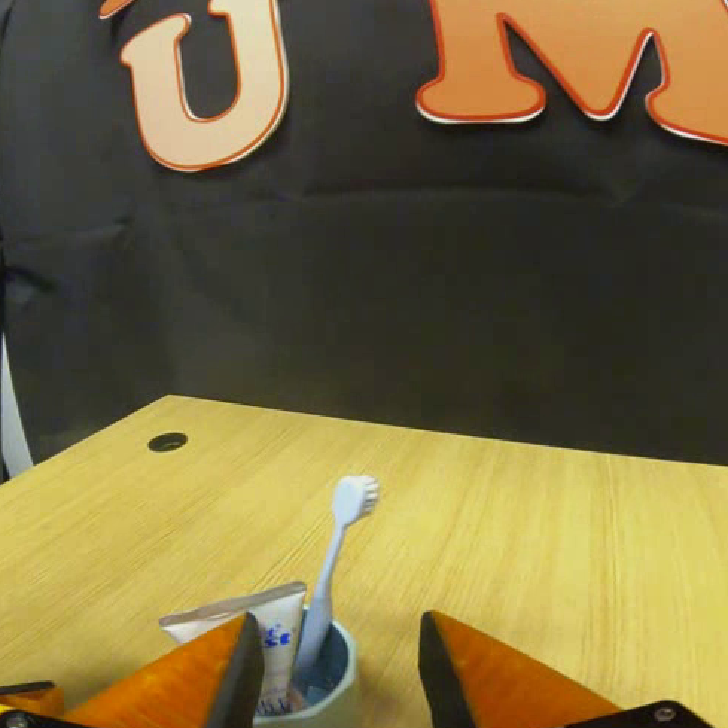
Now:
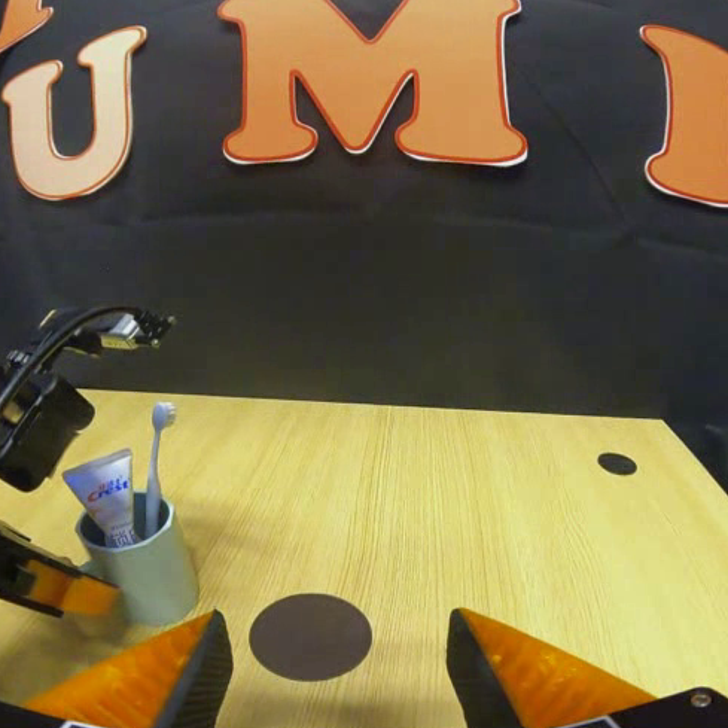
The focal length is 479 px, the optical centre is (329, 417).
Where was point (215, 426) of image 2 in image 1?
[392, 461]
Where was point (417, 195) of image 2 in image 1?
[675, 182]
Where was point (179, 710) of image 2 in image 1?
on the gripper
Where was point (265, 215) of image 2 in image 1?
[478, 192]
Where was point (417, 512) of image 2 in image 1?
[669, 618]
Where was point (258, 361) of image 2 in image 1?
[455, 385]
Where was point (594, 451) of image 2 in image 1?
out of view
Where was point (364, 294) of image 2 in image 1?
[605, 306]
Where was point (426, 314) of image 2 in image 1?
[679, 340]
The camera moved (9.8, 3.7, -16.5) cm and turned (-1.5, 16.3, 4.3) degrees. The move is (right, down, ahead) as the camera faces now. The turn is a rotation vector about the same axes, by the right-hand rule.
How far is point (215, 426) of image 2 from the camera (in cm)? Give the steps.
Same point in image 1: (392, 461)
Lens distortion: too large to triangulate
Depth ≈ 73.9 cm
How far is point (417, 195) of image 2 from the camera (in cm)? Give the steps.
Same point in image 1: (675, 182)
Lens distortion: too large to triangulate
Depth ≈ 54.8 cm
